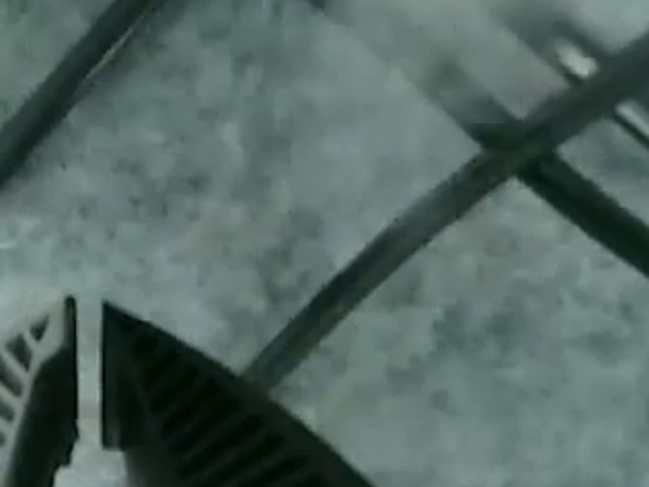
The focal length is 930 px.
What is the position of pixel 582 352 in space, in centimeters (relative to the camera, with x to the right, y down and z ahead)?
(3.7, 1.5, 14.2)

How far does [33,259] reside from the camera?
0.138 metres

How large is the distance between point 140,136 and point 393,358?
0.050 m

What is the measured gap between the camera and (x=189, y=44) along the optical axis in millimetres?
130

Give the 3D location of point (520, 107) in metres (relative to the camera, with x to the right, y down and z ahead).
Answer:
(0.027, -0.019, 0.133)

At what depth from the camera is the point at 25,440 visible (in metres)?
0.096

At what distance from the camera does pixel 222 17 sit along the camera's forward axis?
0.129 meters

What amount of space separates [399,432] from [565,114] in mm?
53

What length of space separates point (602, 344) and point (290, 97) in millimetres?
57

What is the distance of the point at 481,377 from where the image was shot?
0.143 m

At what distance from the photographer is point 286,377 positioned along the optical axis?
143mm

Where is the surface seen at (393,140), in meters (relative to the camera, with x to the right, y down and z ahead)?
(0.010, -0.015, 0.134)

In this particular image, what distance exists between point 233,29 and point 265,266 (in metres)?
0.035

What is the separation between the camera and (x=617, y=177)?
0.136 metres

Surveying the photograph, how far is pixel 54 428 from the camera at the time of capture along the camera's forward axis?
0.107 metres

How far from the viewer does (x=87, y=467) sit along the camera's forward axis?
0.147 m

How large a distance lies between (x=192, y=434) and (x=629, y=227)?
69 mm

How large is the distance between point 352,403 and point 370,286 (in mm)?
19
